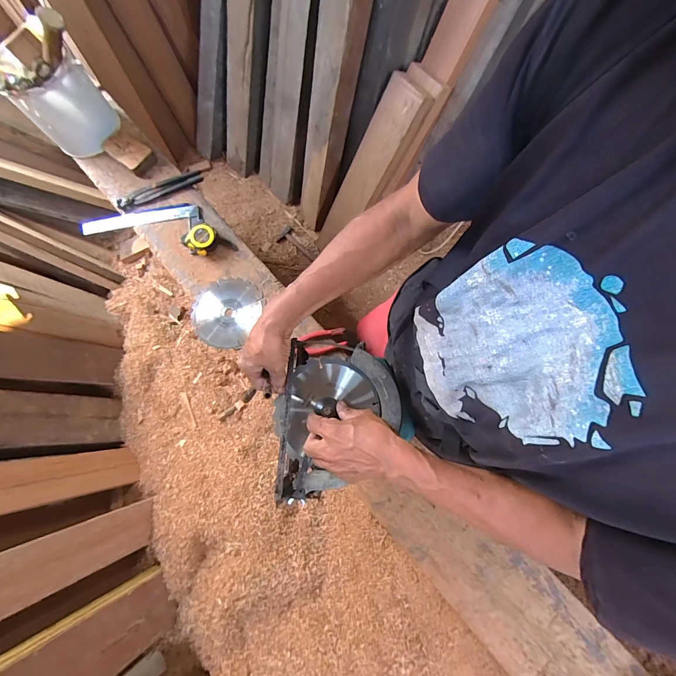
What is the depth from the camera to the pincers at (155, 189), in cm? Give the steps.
Edges: (116, 206), (206, 172)
True size across the line of sight ≈ 24.7 cm
Apparent size = sqrt((206 - 116)^2 + (206 - 172)^2) = 96 px
Focal length ≈ 340 px
Depth = focal length * true size / apparent size = 340 * 24.7 / 96 = 87.5 cm
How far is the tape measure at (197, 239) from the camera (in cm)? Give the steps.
Edges: (189, 250), (213, 228)
True size across the line of sight ≈ 7.9 cm
Apparent size = sqrt((213 - 189)^2 + (250 - 228)^2) = 33 px
Depth = focal length * true size / apparent size = 340 * 7.9 / 33 = 81.4 cm
